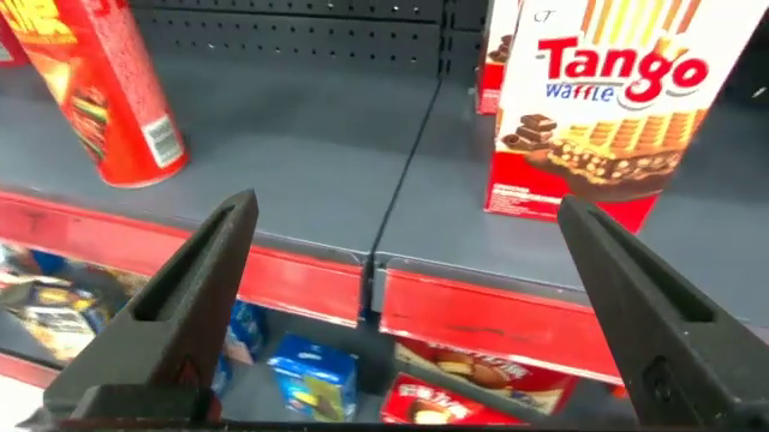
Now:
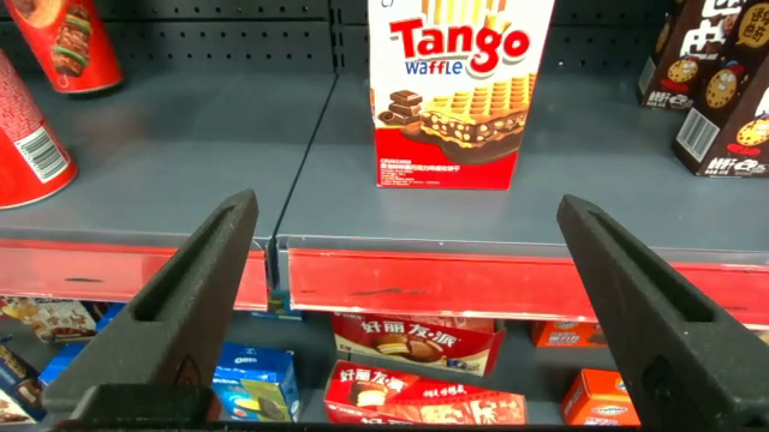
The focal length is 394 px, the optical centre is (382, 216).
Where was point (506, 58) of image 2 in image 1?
[672, 89]
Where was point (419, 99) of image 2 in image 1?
[554, 125]
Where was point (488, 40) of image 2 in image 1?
[654, 67]
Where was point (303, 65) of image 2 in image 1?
[406, 68]
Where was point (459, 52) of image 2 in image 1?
[614, 77]
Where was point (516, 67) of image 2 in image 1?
[681, 100]
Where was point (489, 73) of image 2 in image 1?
[646, 104]
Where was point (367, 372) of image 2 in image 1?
[428, 391]
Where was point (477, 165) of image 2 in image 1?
[605, 202]
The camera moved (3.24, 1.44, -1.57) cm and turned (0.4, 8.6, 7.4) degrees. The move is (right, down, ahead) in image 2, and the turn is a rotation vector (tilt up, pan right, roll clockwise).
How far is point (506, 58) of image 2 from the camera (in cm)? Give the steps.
Match in image 1: (672, 89)
Lens distortion: small
Corrected for the turn = (672, 89) rotated by (-0.4, -8.6, -7.4) degrees = (573, 73)
Shift in x = 573 - 506 = 67 px
Pixels from centre = 573 - 382 = 191 px
Depth = (focal length * move right - pixels from centre * move ahead) / shift = (394 * 3.24 - 191 * (-1.57)) / 67 = (1276.56 - (-299.87)) / 67 = 1576.43 / 67 = 23.5 cm
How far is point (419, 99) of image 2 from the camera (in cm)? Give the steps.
Match in image 1: (554, 125)
Lens distortion: small
Corrected for the turn = (554, 125) rotated by (-0.4, -8.6, -7.4) degrees = (475, 116)
Shift in x = 475 - 419 = 56 px
Pixels from centre = 475 - 382 = 93 px
Depth = (focal length * move right - pixels from centre * move ahead) / shift = (394 * 3.24 - 93 * (-1.57)) / 56 = (1276.56 - (-146.01)) / 56 = 1422.57 / 56 = 25.4 cm
